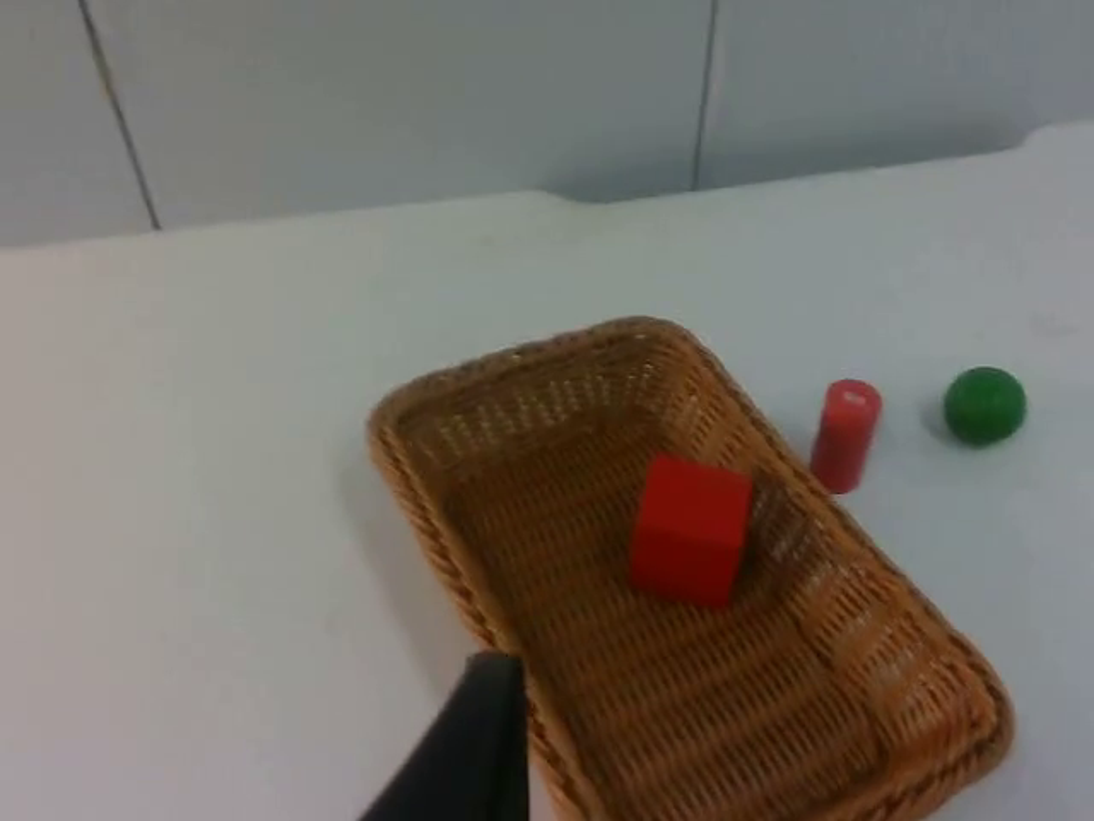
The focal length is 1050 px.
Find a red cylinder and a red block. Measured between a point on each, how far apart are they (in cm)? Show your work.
Red cylinder: pixel (852, 402), depth ~ 55.5 cm
Red block: pixel (693, 513), depth ~ 49.1 cm
Difference in the image plane ~ 10.7 cm
Depth difference = 55.5 - 49.1 = 6.4 cm
Total distance = sqrt(difference in the image plane**2 + depth difference**2) = sqrt(10.7**2 + 6.4**2) = 12.5 cm
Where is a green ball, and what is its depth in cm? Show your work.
Pixel: (985, 397)
Edges: (975, 368), (994, 442)
Span in pixels = sqrt((994 - 975)**2 + (442 - 368)**2) = 76 px
True span ~ 4.4 cm
Distance = focal length * true span / span in pixels = 1050 * 4.4 / 76 = 60.8 cm
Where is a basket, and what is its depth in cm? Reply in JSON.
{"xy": [826, 696], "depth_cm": 48.4}
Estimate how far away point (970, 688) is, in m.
0.439
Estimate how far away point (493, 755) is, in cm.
11.9
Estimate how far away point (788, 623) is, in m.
0.513
